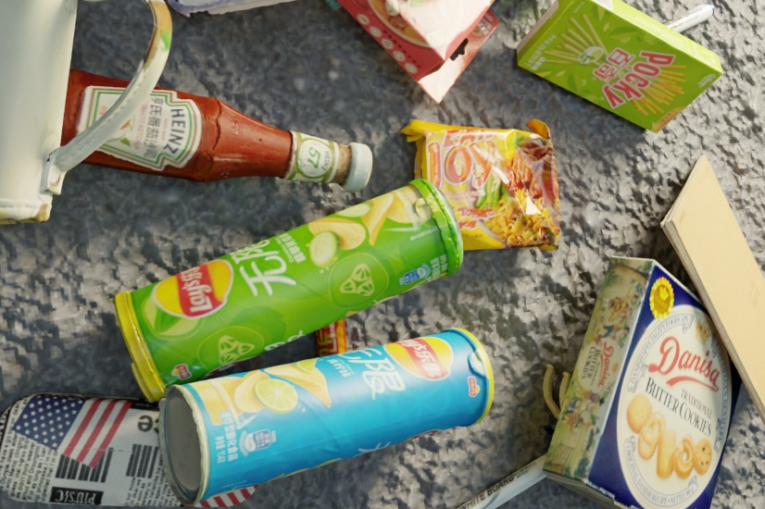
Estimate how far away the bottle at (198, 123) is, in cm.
56.0
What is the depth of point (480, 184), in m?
0.642
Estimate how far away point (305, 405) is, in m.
0.518
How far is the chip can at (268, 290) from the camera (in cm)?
55.6
